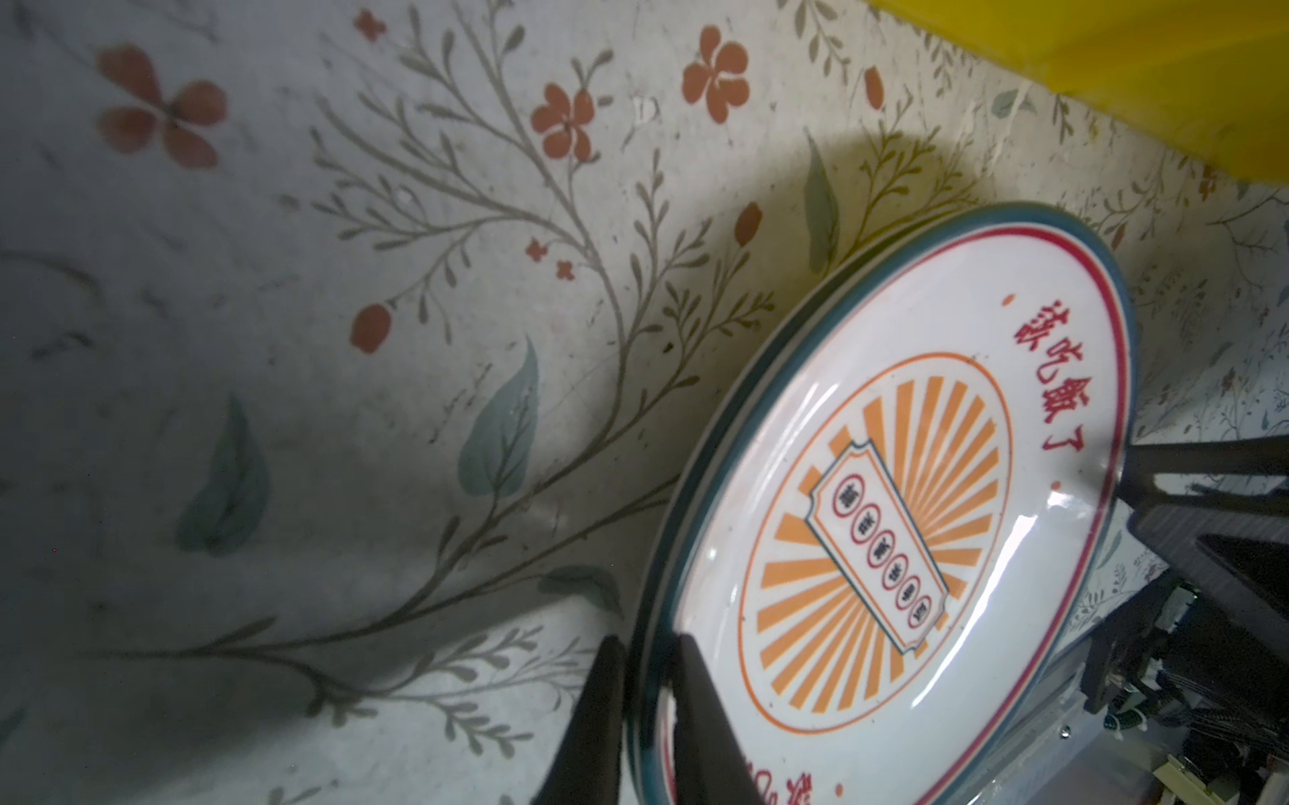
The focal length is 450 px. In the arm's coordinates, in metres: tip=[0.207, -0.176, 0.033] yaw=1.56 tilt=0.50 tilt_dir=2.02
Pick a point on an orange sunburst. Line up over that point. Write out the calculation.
Orange sunburst: at (942, 458)
Spot straight below the gripper: (641, 664)
Offset right in the image ≈ 0.115 m
Offset up in the image ≈ 0.019 m
Image right, in the arm's axes = (cos(yaw), sin(yaw)) = (cos(1.56), sin(1.56)) = (0.011, 1.000)
Image up, in the arm's axes = (-sin(yaw), cos(yaw)) = (-1.000, 0.011)
Move = offset right × image right + offset up × image up = 0.115 × (0.011, 1.000) + 0.019 × (-1.000, 0.011) = (-0.018, 0.115) m
New position = tip + move = (0.207, -0.176) + (-0.018, 0.115) = (0.189, -0.061) m
Distance to move = √((-0.018)² + 0.115²) = 0.116 m
Already lined up (within 0.02 m)? 0.116 ≥ 0.02, so no
